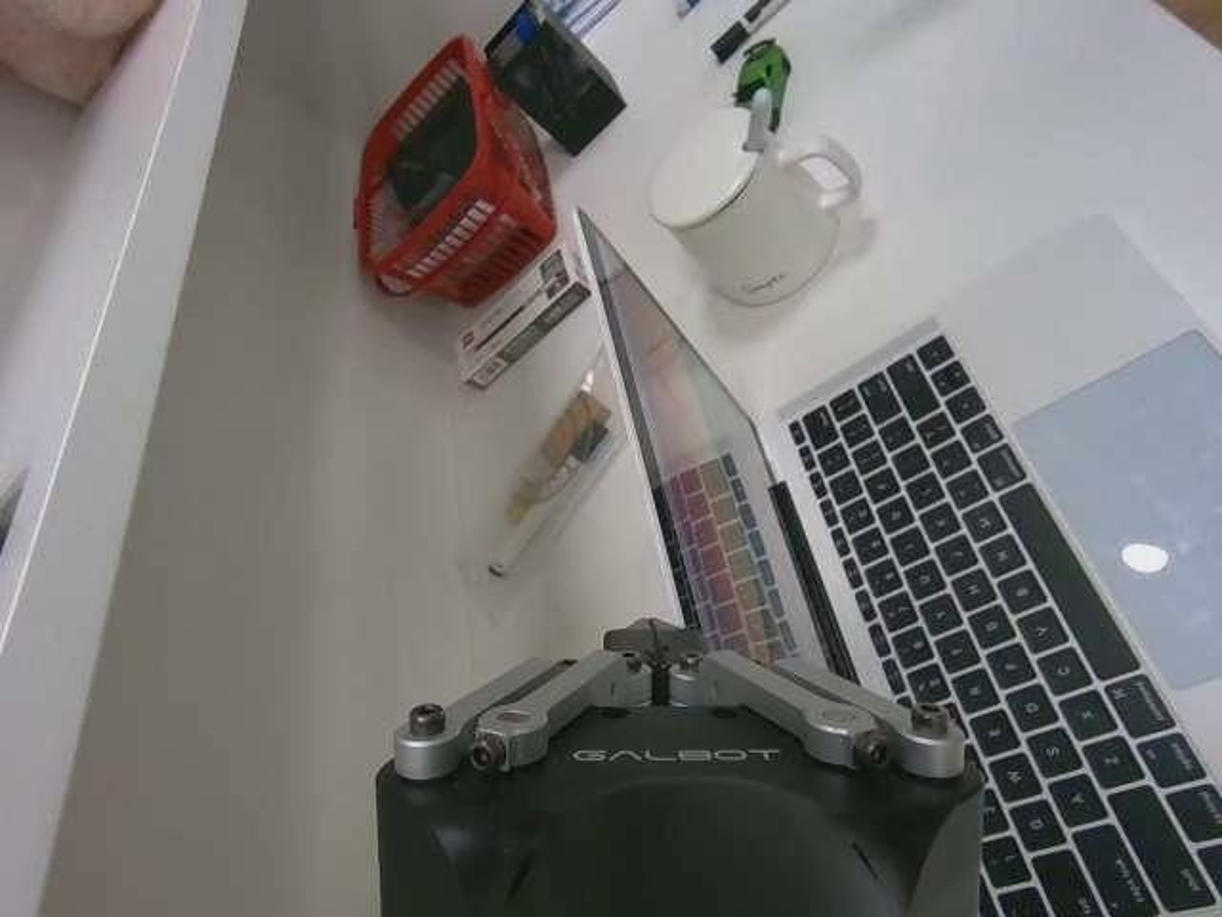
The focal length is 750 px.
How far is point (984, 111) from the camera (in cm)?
45.7
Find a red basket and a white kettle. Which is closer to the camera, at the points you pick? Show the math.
Red basket: pixel (493, 224), depth: about 66.2 cm
White kettle: pixel (736, 195), depth: about 43.7 cm
Depths: 43.7 < 66.2
Answer: white kettle
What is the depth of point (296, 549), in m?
0.508
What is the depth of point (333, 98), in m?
0.787
